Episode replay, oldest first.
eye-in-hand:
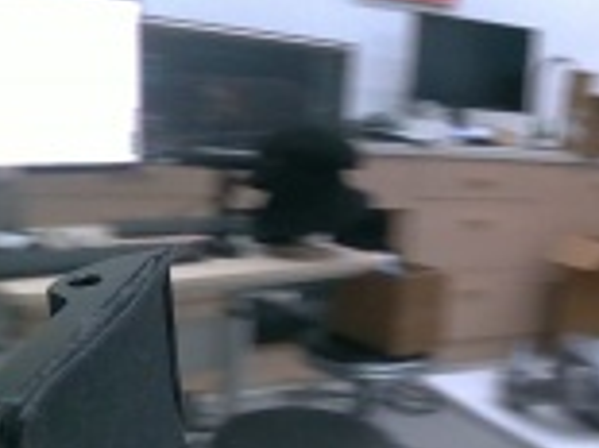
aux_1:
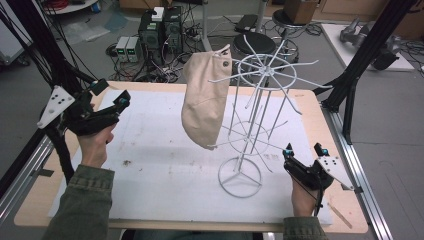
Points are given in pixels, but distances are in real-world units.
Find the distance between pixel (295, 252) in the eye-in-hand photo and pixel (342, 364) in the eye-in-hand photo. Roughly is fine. 1 foot.
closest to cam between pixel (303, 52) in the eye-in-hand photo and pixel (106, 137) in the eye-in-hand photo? Pixel (106, 137) in the eye-in-hand photo.
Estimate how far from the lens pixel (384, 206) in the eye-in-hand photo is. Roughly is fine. 10 feet.
